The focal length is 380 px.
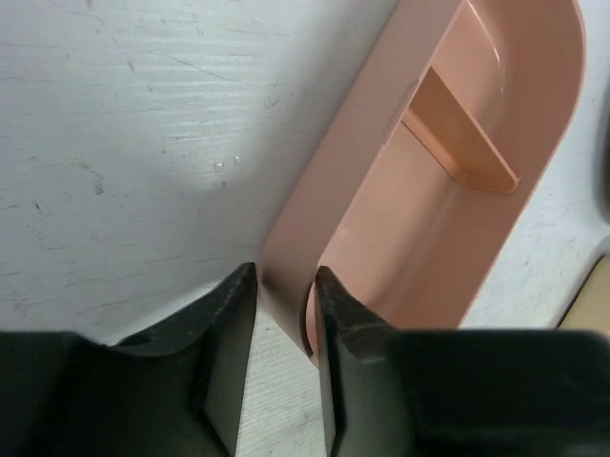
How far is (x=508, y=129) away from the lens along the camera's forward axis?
20.4 cm

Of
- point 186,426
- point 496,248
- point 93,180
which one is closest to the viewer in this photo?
point 186,426

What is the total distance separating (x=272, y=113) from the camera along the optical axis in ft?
0.478

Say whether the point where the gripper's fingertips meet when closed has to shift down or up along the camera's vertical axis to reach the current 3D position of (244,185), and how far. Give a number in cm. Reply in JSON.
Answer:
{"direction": "up", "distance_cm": 3.5}

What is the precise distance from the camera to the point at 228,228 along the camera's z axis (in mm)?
150

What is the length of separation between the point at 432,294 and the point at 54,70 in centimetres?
18.6

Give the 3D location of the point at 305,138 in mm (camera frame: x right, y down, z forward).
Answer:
(3, -39, 157)

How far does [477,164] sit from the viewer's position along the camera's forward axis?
19.2 centimetres

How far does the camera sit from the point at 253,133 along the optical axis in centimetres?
14.4

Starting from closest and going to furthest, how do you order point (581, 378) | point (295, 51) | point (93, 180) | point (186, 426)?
point (581, 378), point (186, 426), point (93, 180), point (295, 51)

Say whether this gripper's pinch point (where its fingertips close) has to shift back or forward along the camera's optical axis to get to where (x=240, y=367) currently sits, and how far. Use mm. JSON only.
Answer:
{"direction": "back", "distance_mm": 39}

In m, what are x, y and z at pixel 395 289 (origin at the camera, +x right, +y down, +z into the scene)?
(0.054, 0.032, 0.209)

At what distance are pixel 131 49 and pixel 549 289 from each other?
0.392 metres

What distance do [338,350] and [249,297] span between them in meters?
0.062

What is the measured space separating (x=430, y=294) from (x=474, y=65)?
12.4cm

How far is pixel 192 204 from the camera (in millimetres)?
139

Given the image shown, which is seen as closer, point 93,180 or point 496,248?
point 93,180

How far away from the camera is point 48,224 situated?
0.380ft

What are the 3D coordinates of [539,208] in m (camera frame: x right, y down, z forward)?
(0.192, -0.018, 0.294)

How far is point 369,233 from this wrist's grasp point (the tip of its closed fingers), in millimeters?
61

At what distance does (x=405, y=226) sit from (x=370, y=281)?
0.117 feet

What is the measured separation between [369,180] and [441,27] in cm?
7.1

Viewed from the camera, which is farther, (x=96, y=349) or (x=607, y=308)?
(x=607, y=308)

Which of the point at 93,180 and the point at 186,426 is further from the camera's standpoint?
the point at 93,180

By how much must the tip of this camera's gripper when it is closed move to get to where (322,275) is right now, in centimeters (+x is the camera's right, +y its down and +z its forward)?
(1.4, -0.2, -2.2)

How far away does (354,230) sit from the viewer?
185 mm

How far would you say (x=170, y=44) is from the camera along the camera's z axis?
119mm
